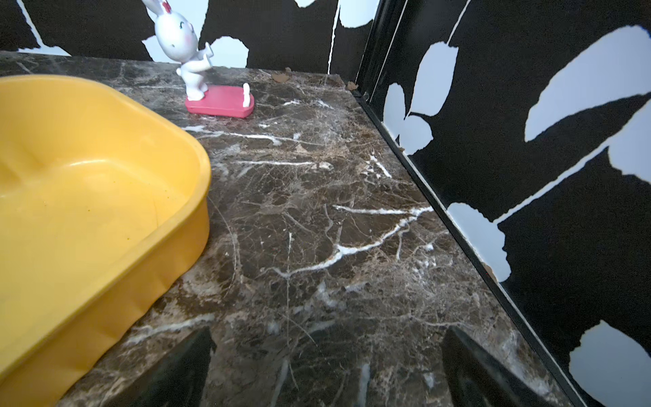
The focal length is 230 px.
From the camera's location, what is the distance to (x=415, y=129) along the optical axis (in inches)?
14.15

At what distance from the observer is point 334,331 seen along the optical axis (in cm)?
16.1

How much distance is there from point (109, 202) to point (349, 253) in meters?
0.197

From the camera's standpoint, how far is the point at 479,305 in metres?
0.200

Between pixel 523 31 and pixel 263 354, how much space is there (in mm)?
342

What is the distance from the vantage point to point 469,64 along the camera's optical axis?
0.270m

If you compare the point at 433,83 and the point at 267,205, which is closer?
the point at 267,205

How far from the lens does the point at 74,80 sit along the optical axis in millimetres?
166

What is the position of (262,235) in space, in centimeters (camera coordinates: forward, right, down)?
(19.3, -5.1, 2.3)

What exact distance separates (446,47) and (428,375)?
1.117 feet

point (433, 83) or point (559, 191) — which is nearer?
point (559, 191)

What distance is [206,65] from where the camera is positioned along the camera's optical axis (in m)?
0.248

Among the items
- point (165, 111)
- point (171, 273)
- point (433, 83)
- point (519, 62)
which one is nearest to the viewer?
point (171, 273)

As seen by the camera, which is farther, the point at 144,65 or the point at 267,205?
the point at 144,65

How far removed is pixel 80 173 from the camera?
7.42 inches

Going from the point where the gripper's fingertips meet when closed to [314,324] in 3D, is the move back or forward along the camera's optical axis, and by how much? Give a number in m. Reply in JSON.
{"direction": "forward", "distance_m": 0.066}

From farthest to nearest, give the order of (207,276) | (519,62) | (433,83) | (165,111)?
(433,83) > (165,111) > (519,62) > (207,276)

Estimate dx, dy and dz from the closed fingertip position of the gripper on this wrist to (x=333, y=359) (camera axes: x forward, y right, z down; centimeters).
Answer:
(5.6, 0.7, 4.3)

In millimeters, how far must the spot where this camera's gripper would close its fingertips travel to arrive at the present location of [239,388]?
77

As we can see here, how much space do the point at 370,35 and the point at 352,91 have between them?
0.278 ft

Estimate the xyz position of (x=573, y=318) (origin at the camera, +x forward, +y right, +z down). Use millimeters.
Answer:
(215, 238, 98)

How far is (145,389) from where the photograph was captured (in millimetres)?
63

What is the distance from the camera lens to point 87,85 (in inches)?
6.59

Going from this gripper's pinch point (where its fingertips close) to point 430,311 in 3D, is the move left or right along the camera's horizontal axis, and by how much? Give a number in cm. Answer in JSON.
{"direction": "right", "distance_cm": 8.8}

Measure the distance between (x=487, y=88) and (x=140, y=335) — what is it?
371mm

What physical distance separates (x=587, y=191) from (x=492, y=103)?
116mm

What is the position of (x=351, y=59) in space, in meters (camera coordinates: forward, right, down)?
(0.415, 0.053, -0.249)
